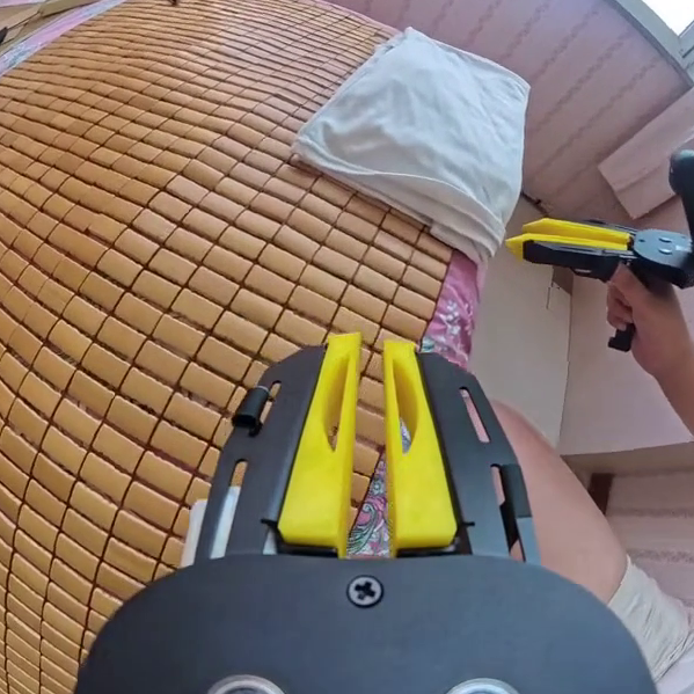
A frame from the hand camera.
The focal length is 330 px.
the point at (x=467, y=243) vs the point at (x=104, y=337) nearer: The point at (x=104, y=337).
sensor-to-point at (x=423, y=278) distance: 28.3 cm.
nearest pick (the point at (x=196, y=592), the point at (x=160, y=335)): The point at (x=196, y=592).
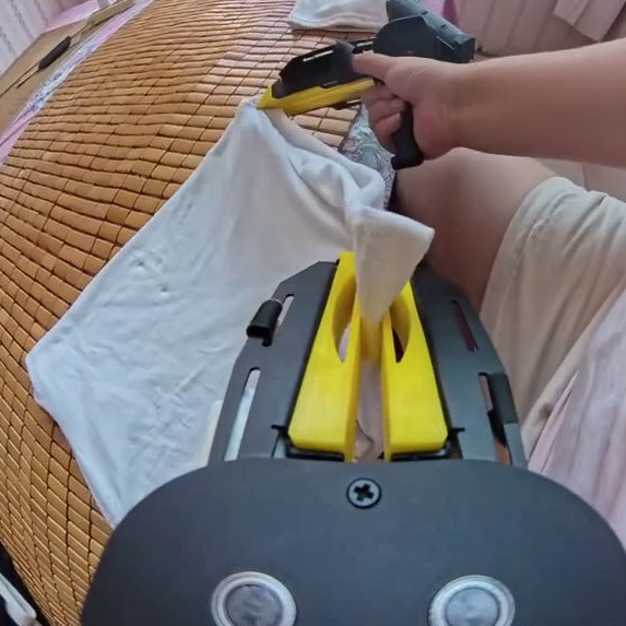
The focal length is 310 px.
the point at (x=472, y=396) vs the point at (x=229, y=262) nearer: The point at (x=472, y=396).
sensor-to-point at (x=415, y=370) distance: 7.6 cm.
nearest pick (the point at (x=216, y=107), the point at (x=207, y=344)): The point at (x=207, y=344).
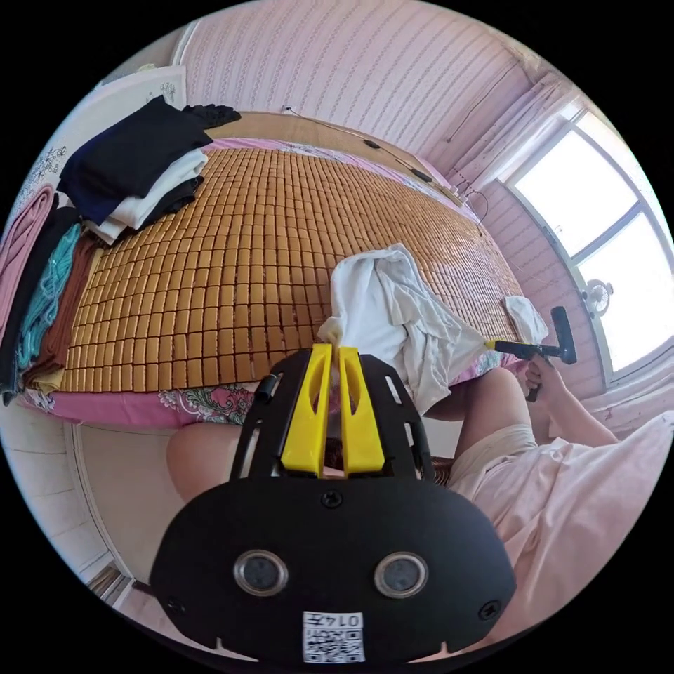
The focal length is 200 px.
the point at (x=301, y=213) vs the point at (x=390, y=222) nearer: The point at (x=301, y=213).
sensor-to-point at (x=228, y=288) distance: 27.6 cm.
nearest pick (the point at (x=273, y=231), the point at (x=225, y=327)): The point at (x=225, y=327).
